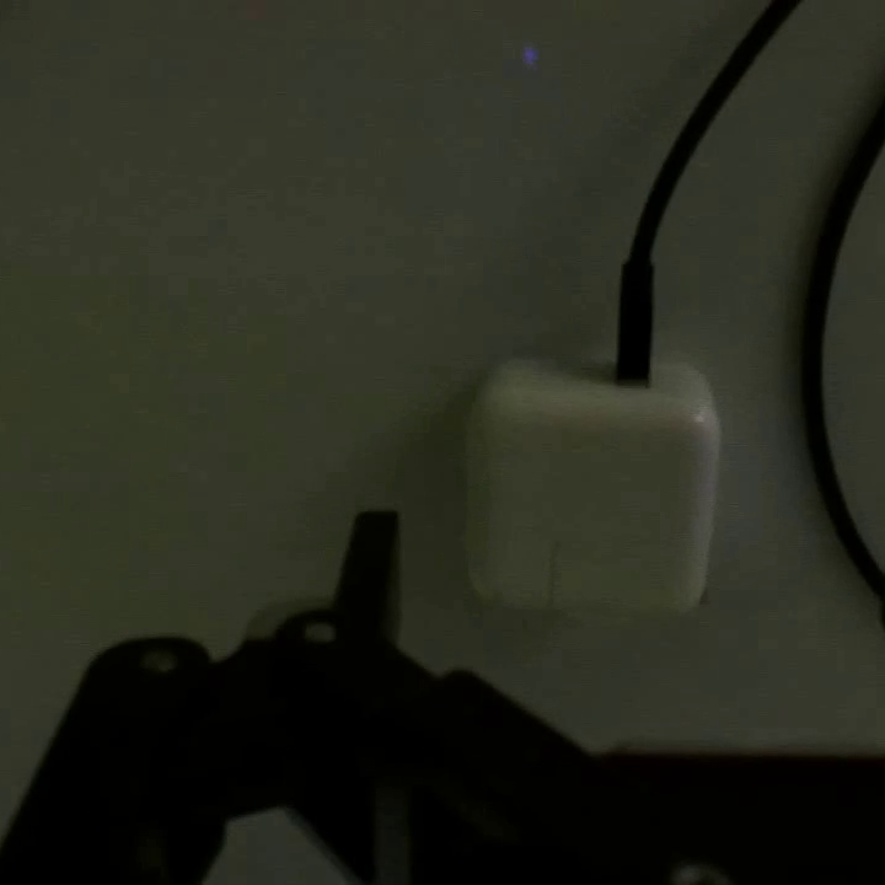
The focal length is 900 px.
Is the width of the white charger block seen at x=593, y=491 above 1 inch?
yes

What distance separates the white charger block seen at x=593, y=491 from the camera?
I'd say 6.2 inches.

